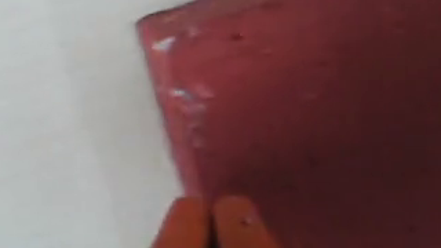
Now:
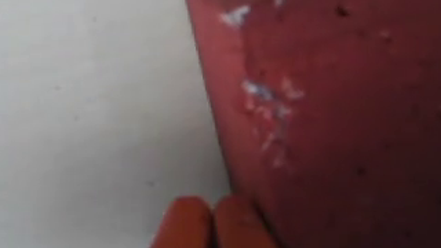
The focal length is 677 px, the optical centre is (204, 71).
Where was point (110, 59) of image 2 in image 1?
[79, 74]
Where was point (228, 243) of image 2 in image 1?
on the gripper
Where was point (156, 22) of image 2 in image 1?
[111, 43]
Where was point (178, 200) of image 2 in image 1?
on the gripper
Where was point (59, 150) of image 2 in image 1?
[45, 147]
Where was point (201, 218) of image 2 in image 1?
on the gripper
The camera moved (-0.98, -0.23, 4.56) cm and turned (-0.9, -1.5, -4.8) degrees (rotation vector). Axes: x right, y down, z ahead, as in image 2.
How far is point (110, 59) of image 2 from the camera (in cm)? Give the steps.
In image 1: (79, 74)
Lens distortion: small
Corrected for the turn = (79, 74) rotated by (0.9, 1.5, 4.8) degrees = (98, 54)
Disparity in x = 98 - 110 = -12 px
Pixels from centre = 98 - 204 = -106 px
Depth = (focal length * move right - pixels from centre * move ahead) / disparity = (677 * (-0.98) - (-106) * 4.56) / (-12) = (-663.46 - (-483.36)) / (-12) = -180.1 / (-12) = 15.0 cm
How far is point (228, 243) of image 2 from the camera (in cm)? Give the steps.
In image 1: it moves with the camera, so can't triangulate
Depth by eye: about 9.8 cm
